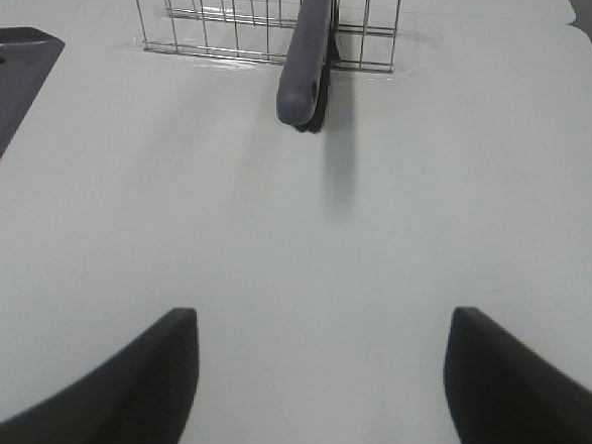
Wrist camera up/down from the tool axis toward the grey brush at pixel column 305, row 63:
Up
the grey brush at pixel column 305, row 63 observed depth:
36.8 cm
